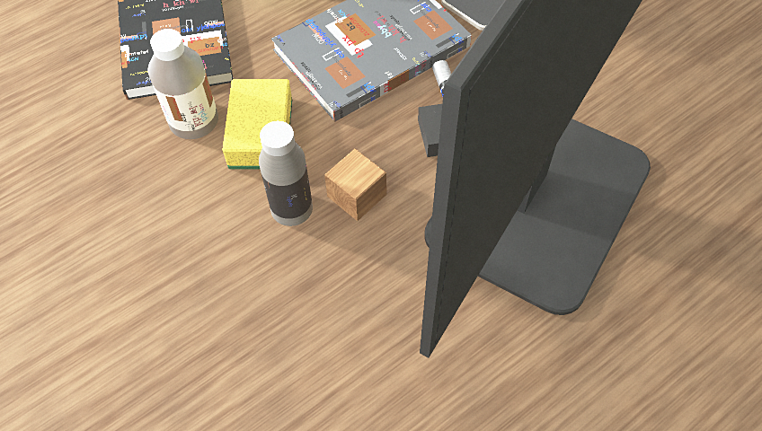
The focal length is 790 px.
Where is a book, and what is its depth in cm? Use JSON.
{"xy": [367, 49], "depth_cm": 89.9}
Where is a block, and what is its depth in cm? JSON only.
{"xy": [356, 184], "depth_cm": 77.6}
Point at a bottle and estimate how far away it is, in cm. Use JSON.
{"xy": [181, 86], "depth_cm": 78.7}
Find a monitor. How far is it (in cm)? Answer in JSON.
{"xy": [507, 153], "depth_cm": 48.7}
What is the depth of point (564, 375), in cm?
71.9
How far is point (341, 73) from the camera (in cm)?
88.1
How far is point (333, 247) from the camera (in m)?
0.790
